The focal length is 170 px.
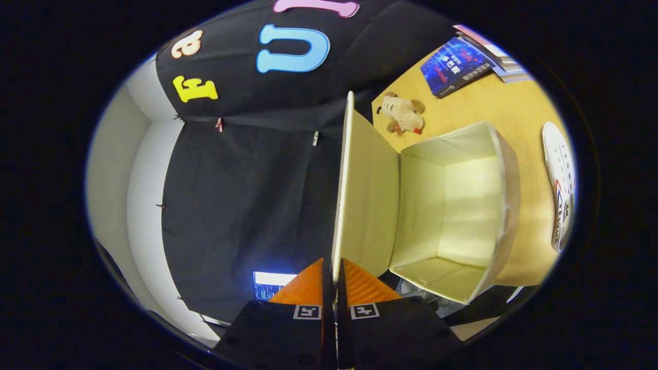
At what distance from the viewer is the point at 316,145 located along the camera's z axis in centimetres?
109.1

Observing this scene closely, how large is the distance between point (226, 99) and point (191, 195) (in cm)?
72.7

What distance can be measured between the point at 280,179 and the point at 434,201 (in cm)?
89.5

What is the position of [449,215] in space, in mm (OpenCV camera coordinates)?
(261, 62, 313)

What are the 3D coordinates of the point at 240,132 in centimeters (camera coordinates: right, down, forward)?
(-63.2, -46.6, 96.4)

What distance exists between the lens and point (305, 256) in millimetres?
999

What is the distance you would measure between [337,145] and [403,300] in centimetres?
113.3

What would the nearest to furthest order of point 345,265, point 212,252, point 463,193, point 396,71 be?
point 345,265 < point 463,193 < point 396,71 < point 212,252

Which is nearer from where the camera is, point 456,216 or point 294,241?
point 456,216

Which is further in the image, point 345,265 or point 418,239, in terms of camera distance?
point 418,239

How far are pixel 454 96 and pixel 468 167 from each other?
0.848ft

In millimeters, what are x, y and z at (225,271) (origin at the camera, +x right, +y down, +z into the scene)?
(-693, 589, 802)

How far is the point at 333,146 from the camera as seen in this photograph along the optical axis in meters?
1.110

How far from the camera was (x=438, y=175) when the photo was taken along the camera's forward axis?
0.325 m

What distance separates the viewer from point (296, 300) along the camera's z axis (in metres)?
0.071

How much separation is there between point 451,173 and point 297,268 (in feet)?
3.369

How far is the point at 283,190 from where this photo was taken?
3.333ft

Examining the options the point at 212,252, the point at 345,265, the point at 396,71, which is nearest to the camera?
the point at 345,265

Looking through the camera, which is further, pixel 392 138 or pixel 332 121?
pixel 332 121

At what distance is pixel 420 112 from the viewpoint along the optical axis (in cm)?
44.3

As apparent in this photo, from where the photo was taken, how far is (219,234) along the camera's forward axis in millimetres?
842

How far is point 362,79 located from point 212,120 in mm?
1062

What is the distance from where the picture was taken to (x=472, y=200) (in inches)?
10.28
